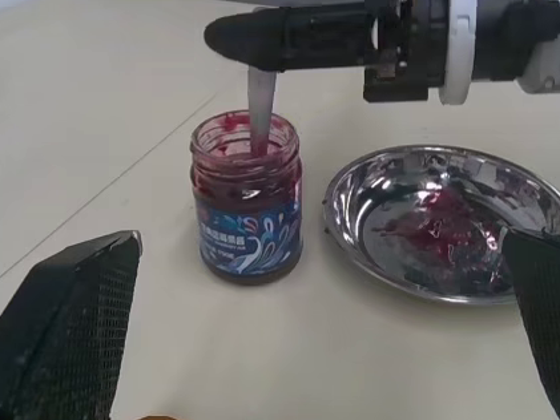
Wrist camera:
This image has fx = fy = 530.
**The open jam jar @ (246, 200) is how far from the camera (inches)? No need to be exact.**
10 inches

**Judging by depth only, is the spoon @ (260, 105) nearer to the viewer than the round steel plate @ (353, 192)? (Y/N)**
Y

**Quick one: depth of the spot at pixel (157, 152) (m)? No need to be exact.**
0.39 metres

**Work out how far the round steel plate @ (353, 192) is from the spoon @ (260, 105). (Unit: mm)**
102 millimetres

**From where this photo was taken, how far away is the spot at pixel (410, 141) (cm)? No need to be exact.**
40 centimetres

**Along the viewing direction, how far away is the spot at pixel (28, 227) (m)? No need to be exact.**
0.33 metres

